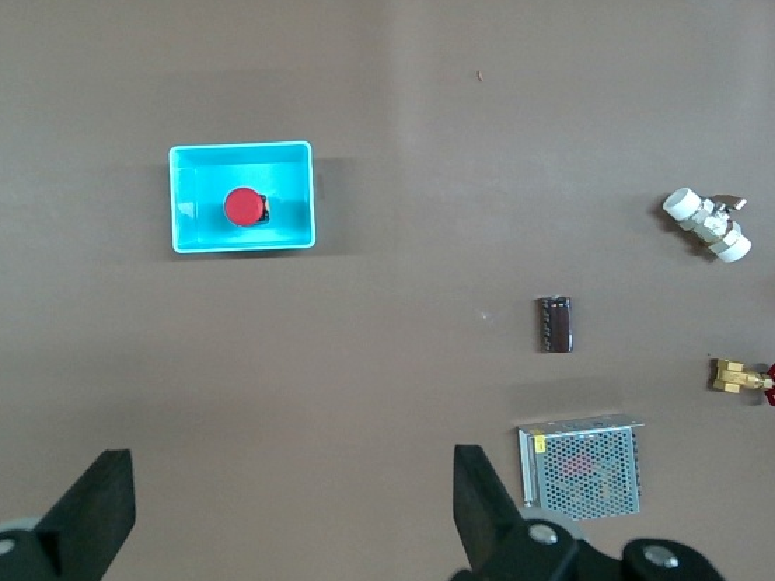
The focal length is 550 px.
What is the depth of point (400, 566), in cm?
62.4
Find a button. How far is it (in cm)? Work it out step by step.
Location: (244, 205)
Endpoints: (224, 206), (266, 206)
Apparent size = 266 − 224 = 42 px
Real size ≈ 4.2 cm
Depth = focal length × real size / apparent size = 550 × 4.2 / 42 = 55.0 cm
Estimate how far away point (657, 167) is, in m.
0.628
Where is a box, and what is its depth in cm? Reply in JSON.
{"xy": [192, 199], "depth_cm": 61.2}
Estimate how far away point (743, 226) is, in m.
0.630
